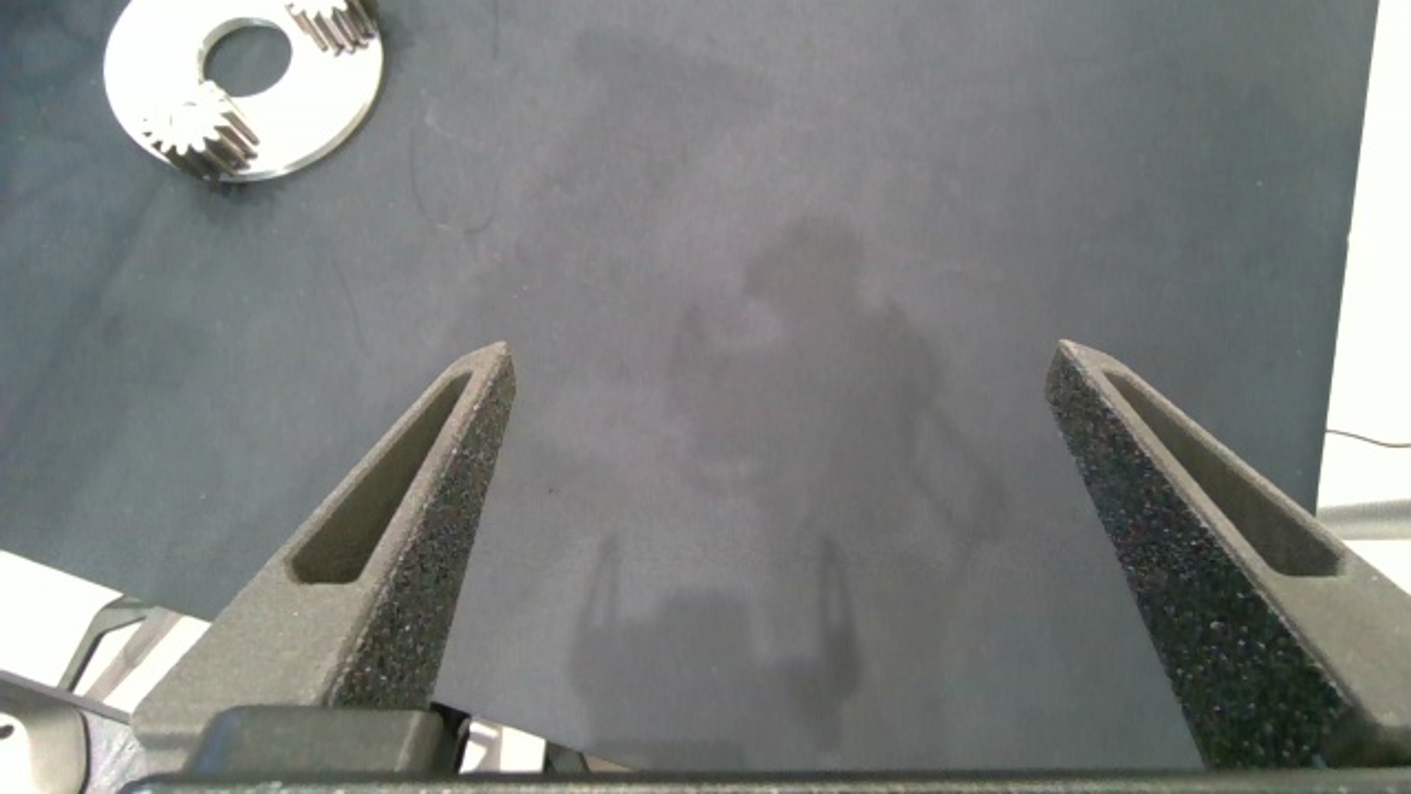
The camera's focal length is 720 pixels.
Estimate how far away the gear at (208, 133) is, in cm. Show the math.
Actual size ≈ 4.1 cm
Edge pixels: (169, 160), (239, 113)
Size in pixels = √((239 − 169)² + (160 − 113)²) = 84 px
Distance from the camera = focal length × actual size / size in pixels = 720 × 4.1 / 84 = 35.1 cm
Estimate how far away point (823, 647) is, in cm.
33.1
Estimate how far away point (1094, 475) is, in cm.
11.2
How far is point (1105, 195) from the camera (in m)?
0.388
